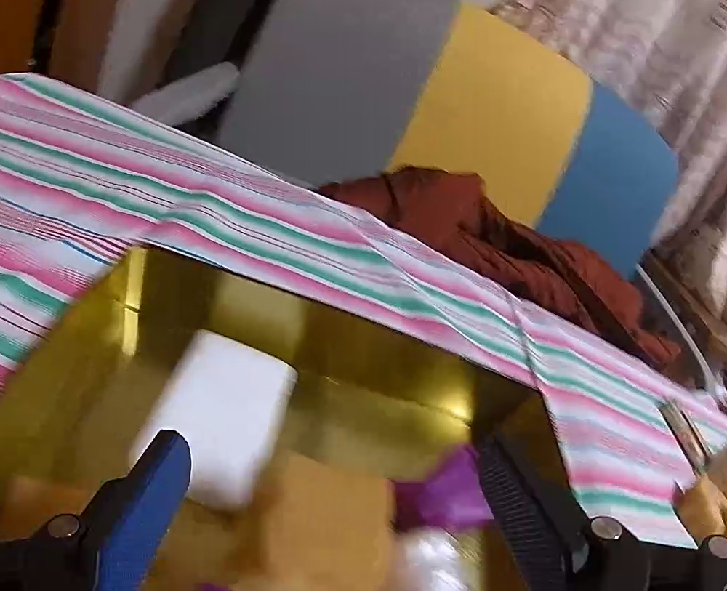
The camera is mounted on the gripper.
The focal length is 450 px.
The distance from the camera to the white block at pixel (x=227, y=415) is 8.1 in.
When the spot at (x=215, y=238) and the spot at (x=263, y=373) are compared by distance to the camera, the closer is the spot at (x=263, y=373).
Seen from the camera, the spot at (x=655, y=52) lies at a depth of 37.8 in.
Along the camera's viewing axis, the spot at (x=462, y=419) is 11.4 in out.
Going straight from the white block at pixel (x=227, y=415) to the spot at (x=263, y=373) covers 1.5 in.
In this image, the depth of the spot at (x=285, y=86) is roughly 34.3 in.
Given the spot at (x=692, y=289) and the spot at (x=448, y=123), the farther one from the lens is the spot at (x=692, y=289).
